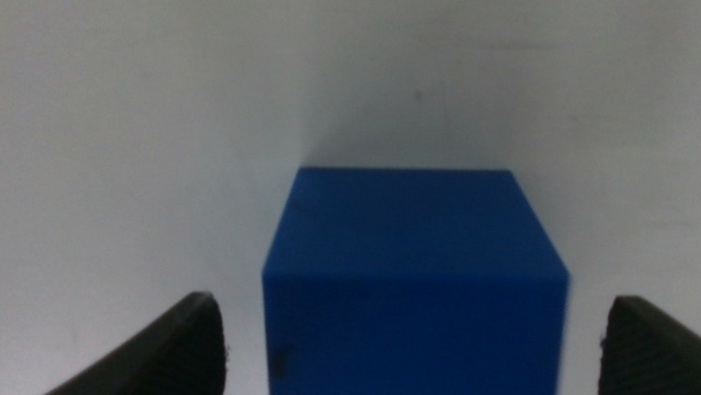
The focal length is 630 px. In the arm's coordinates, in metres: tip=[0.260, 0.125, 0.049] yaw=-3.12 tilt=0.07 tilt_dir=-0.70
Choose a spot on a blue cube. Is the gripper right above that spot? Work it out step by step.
Blue cube: pixel (416, 276)
Where the gripper would land: (415, 339)
Gap right in the image: about 0.000 m
Gap up in the image: about 0.013 m
Image right, in the arm's axes = (cos(yaw), sin(yaw)) = (cos(-3.12), sin(-3.12)) = (-1.000, -0.022)
Image up, in the arm's axes = (-sin(yaw), cos(yaw)) = (0.022, -1.000)
Move = gap right * image right + gap up * image up = 0.000 * (-1.000, -0.022) + 0.013 * (0.022, -1.000) = (0.000, -0.013) m
Target = tip + move = (0.260, 0.125) + (0.000, -0.013) = (0.260, 0.112) m
Length of the move = sqrt(0.000^2 + (-0.013)^2) = 0.013 m
Lined up (within 0.02 m)? 0.013 < 0.02, so yes
